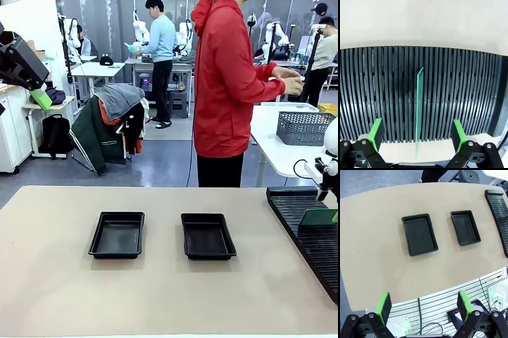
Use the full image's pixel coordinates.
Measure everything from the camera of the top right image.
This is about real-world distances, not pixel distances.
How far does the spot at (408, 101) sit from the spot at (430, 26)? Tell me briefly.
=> Approximately 13.6 cm.
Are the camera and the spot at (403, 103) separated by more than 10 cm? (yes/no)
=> Yes
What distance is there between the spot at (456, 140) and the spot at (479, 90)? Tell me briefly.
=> Just about 14.5 cm.
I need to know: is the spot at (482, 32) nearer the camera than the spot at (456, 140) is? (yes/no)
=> No
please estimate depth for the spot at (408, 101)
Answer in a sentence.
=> It's about 20.5 cm away.
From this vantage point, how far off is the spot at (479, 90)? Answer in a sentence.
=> Its depth is about 22.7 cm.
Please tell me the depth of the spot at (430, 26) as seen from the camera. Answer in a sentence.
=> The camera is 20.2 cm from the spot at (430, 26).
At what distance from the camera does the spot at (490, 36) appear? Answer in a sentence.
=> Its depth is about 22.6 cm.
